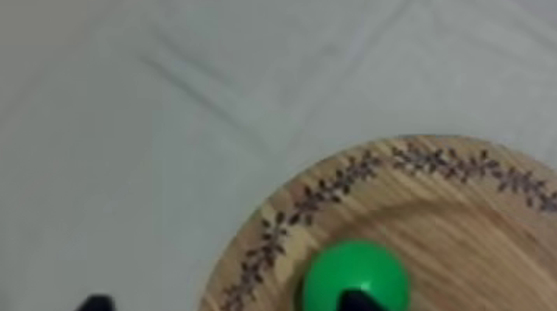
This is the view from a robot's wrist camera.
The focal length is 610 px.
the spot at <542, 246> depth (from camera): 41 cm
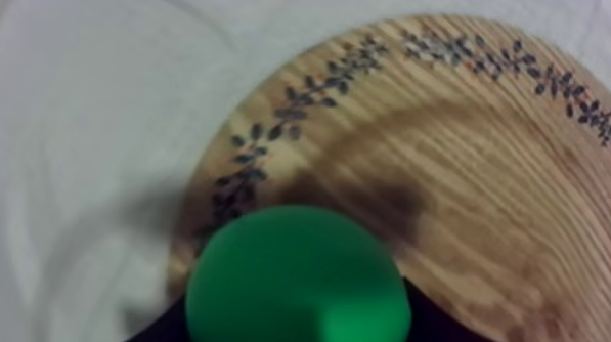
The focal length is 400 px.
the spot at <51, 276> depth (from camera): 26 cm
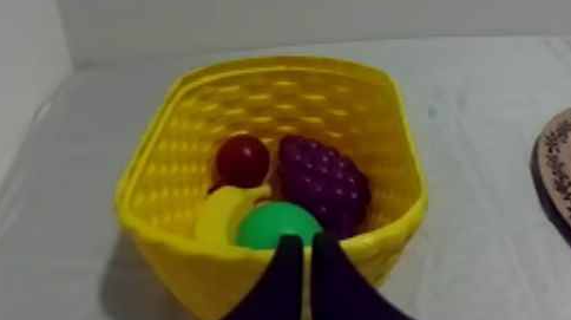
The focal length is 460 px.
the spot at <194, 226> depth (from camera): 36 cm
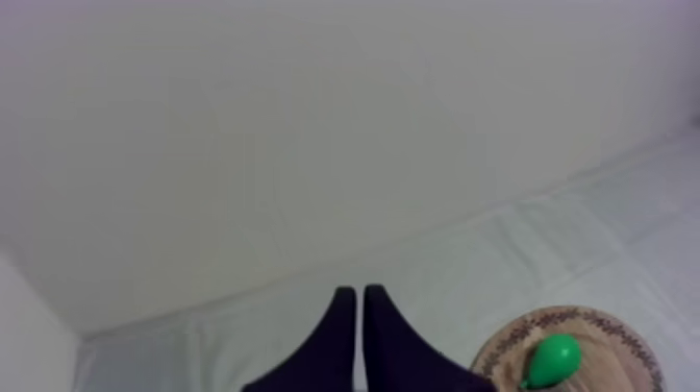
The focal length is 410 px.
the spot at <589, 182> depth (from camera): 77 cm
